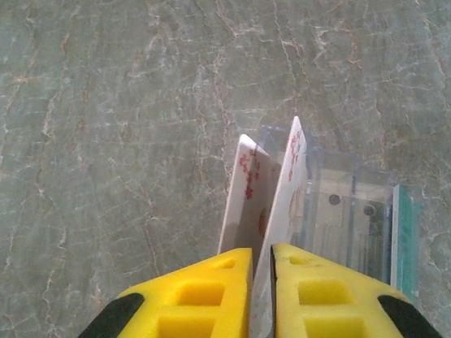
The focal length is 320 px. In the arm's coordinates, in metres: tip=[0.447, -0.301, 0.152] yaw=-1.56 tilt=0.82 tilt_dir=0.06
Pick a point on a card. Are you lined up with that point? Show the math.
Card: at (255, 171)
Where the gripper would land if lowered vertically: (275, 265)
Gap right in the image ≈ -0.004 m
Gap up in the image ≈ 0.035 m
Image right, in the arm's axes = (cos(yaw), sin(yaw)) = (cos(-1.56), sin(-1.56)) = (0.011, -1.000)
Image up, in the arm's axes = (-sin(yaw), cos(yaw)) = (1.000, 0.011)
Move = gap right * image right + gap up * image up = -0.004 * (0.011, -1.000) + 0.035 * (1.000, 0.011) = (0.035, 0.004) m
New position = tip + move = (0.447, -0.301) + (0.035, 0.004) = (0.482, -0.297) m
Distance to move = sqrt(0.035^2 + 0.004^2) = 0.035 m
Lined up (within 0.02 m)? 0.035 >= 0.02, so no
